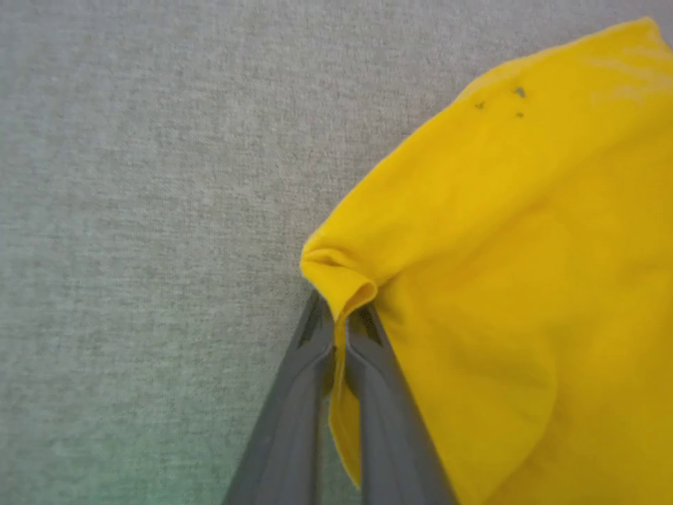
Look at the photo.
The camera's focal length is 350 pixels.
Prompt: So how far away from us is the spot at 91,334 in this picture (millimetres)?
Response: Somewhere near 83 mm.

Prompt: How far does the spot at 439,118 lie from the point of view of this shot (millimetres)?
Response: It's 107 mm away.

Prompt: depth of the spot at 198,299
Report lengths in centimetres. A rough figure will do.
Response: Close to 9 cm.

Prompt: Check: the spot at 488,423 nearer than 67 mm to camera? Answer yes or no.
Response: No.

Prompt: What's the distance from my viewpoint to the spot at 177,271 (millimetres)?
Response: It's about 89 mm away.

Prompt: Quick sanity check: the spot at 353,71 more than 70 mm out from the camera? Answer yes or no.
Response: Yes.

